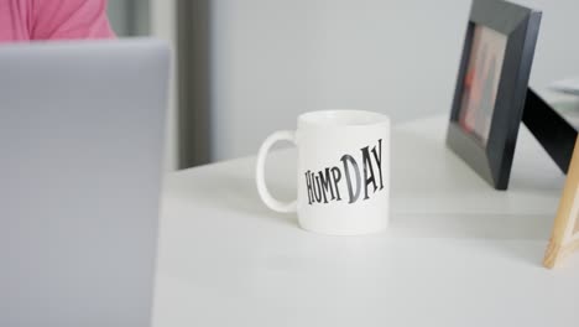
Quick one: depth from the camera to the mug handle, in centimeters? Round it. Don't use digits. One hundred twenty-one centimetres.
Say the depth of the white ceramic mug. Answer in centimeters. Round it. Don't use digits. One hundred fourteen centimetres.
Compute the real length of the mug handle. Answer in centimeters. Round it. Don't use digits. Seven centimetres.
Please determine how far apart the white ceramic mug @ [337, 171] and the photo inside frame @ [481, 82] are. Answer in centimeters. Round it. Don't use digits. Thirty-four centimetres.
